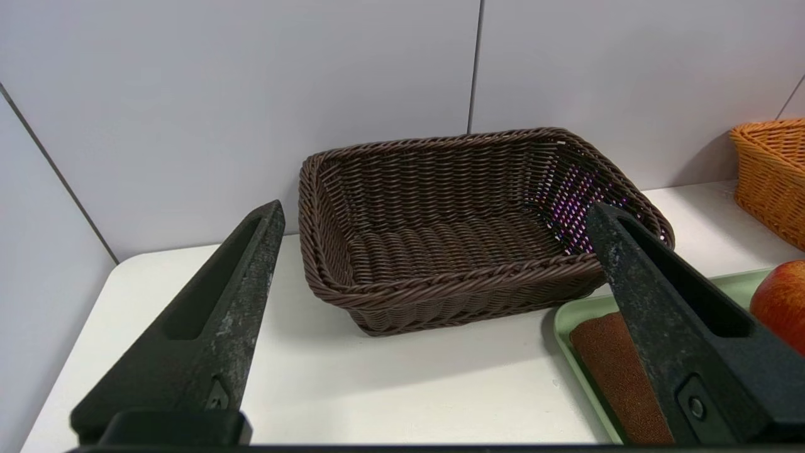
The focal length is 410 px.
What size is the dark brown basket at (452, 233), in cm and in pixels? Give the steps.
Physical size ~ 29.8 cm
Edge pixels: (300, 250), (649, 200)
Apparent size = sqrt((649 - 300)**2 + (250 - 200)**2) = 353 px
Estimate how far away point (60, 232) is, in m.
0.386
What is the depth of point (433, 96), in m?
0.404
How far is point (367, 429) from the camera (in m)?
0.308
